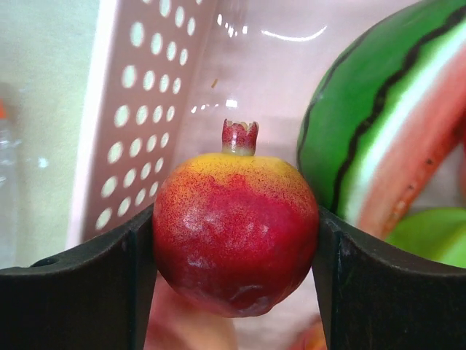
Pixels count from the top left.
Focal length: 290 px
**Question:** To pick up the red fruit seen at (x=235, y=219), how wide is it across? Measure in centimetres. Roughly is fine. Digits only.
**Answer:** 7

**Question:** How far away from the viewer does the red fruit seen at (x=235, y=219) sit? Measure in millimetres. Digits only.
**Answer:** 99

